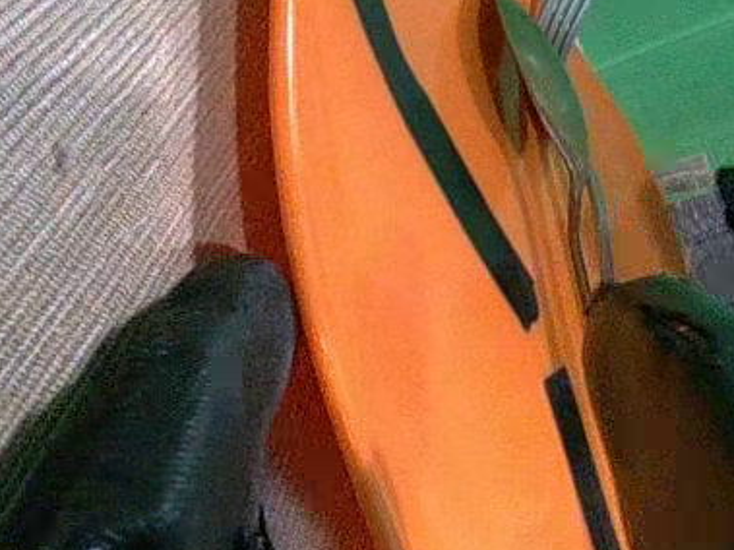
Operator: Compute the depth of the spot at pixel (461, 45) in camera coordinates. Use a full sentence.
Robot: The image puts the spot at pixel (461, 45) at a depth of 19.9cm.
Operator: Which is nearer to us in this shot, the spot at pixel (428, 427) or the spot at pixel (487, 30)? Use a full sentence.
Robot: Looking at the spot at pixel (428, 427) and the spot at pixel (487, 30), the camera sits closer to the spot at pixel (428, 427).
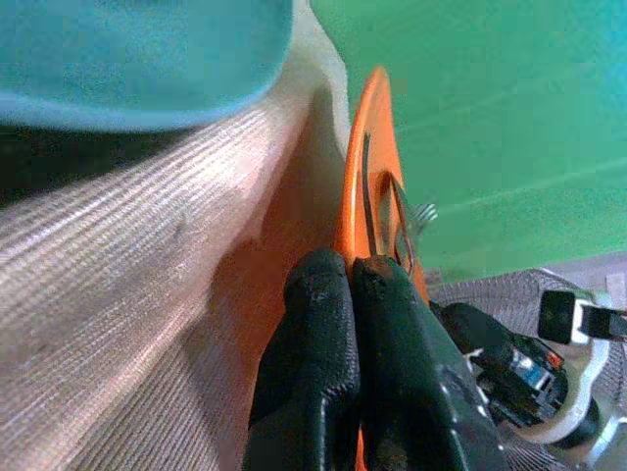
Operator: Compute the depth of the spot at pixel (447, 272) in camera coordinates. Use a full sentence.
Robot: The image puts the spot at pixel (447, 272) at a depth of 40.4cm.
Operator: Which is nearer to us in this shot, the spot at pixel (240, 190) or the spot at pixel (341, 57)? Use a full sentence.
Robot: Looking at the spot at pixel (240, 190) and the spot at pixel (341, 57), the camera sits closer to the spot at pixel (240, 190).
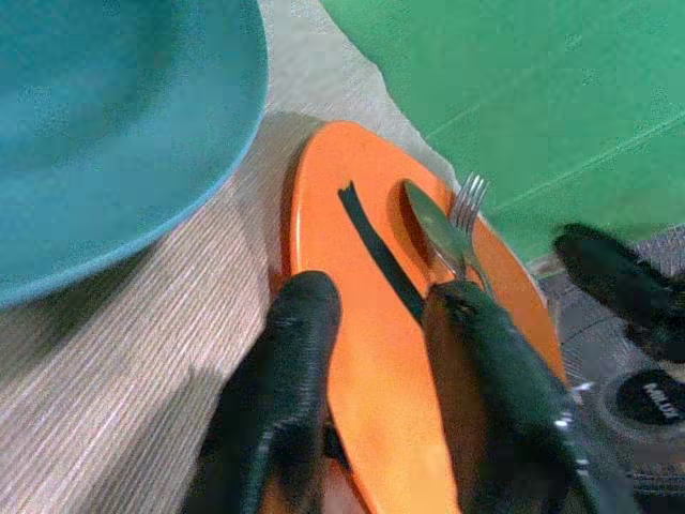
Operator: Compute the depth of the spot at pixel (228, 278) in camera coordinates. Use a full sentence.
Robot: The image puts the spot at pixel (228, 278) at a depth of 13.0cm.
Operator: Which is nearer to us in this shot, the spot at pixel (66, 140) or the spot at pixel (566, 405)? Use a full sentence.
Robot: Looking at the spot at pixel (66, 140) and the spot at pixel (566, 405), the camera sits closer to the spot at pixel (566, 405).
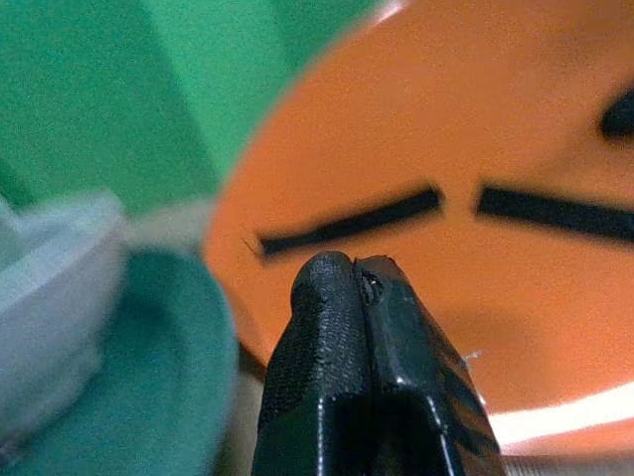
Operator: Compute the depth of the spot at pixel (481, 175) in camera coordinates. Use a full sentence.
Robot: The image puts the spot at pixel (481, 175) at a depth of 17.6cm.
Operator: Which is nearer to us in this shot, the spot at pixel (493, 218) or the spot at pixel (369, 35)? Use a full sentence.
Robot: Looking at the spot at pixel (493, 218) and the spot at pixel (369, 35), the camera sits closer to the spot at pixel (493, 218).
